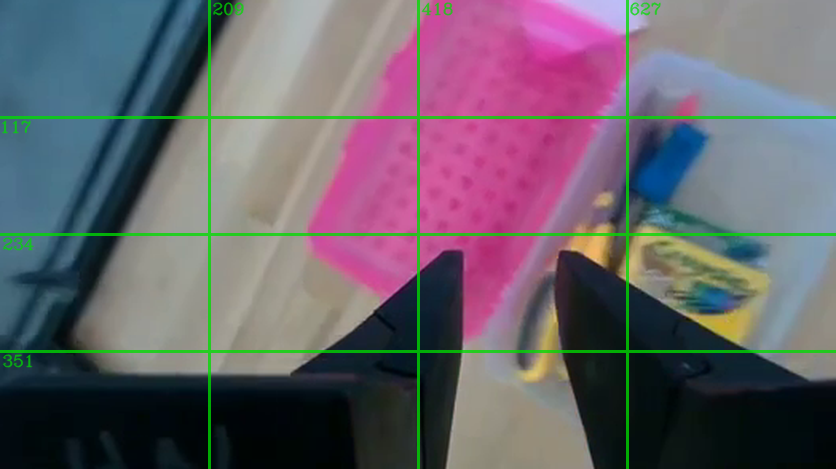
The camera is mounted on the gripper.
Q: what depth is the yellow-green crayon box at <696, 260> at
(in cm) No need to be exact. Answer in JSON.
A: {"result_cm": 27}
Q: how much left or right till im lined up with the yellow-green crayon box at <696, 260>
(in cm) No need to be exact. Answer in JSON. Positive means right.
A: {"right_cm": 11}
